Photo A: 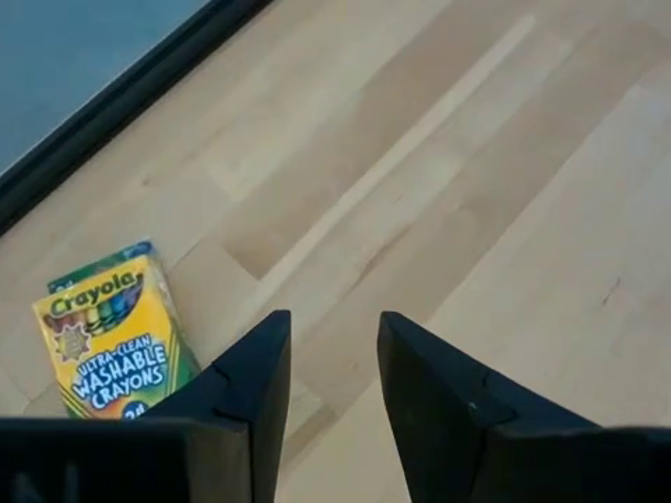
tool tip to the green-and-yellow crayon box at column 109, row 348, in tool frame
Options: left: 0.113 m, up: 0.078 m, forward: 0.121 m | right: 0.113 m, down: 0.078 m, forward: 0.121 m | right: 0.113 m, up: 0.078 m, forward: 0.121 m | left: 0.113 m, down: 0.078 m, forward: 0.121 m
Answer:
left: 0.113 m, down: 0.078 m, forward: 0.121 m
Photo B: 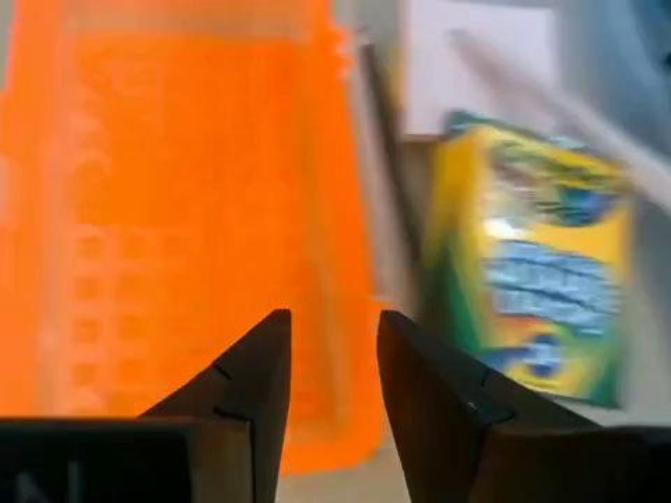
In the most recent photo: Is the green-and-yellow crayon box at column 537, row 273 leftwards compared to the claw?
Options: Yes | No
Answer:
No
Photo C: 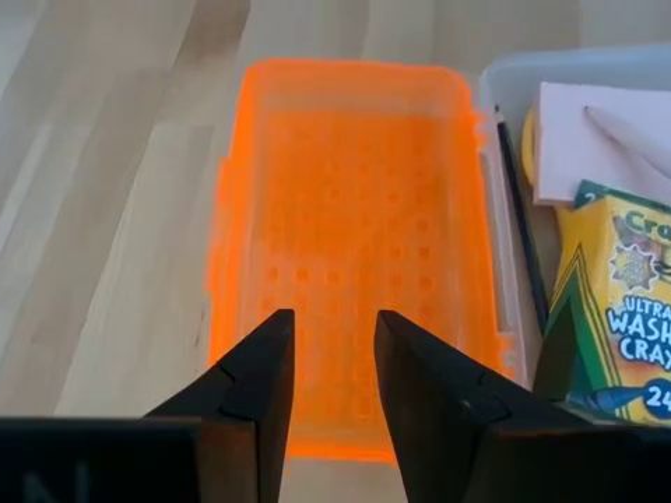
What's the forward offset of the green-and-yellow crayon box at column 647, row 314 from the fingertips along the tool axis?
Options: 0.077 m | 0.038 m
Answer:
0.077 m
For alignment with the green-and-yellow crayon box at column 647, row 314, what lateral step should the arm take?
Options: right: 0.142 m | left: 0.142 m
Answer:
right: 0.142 m
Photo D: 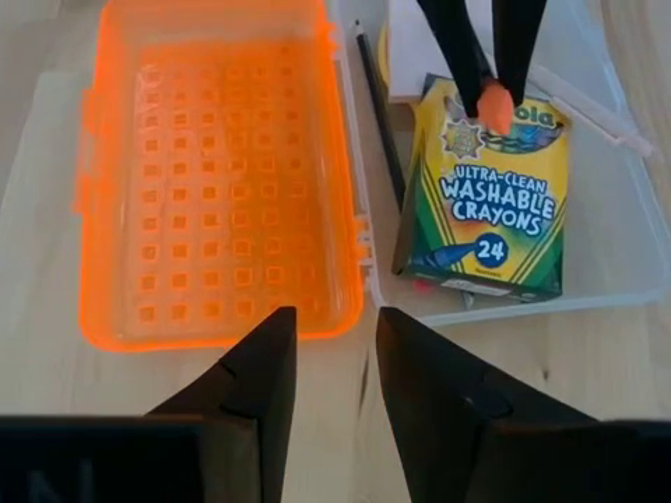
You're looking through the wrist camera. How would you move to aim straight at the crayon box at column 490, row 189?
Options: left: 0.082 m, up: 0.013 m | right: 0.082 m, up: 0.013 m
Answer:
right: 0.082 m, up: 0.013 m
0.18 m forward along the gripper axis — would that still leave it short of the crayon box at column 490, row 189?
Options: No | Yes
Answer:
No
